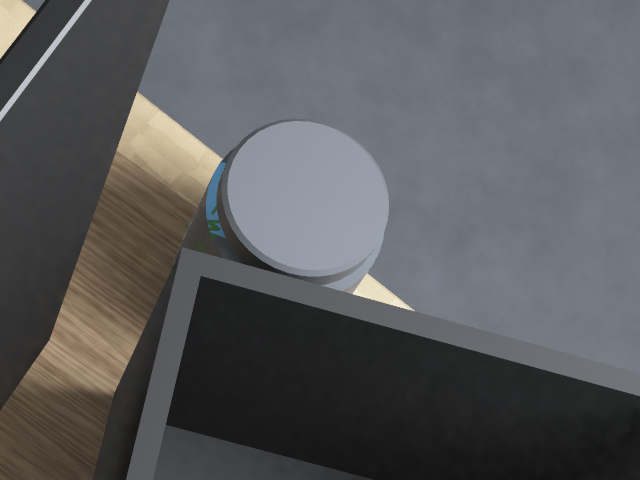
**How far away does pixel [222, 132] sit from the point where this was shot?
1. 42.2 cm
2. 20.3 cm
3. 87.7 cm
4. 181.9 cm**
4.

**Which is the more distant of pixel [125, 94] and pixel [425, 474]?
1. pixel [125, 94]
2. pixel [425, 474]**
2.

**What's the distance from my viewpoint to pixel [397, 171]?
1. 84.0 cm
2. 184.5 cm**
2.

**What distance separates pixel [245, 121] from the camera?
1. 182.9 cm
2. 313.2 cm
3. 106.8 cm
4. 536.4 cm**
1.

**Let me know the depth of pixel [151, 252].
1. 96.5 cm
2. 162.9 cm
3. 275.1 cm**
1.

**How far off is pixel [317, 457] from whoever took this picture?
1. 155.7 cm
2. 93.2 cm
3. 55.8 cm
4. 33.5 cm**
2.

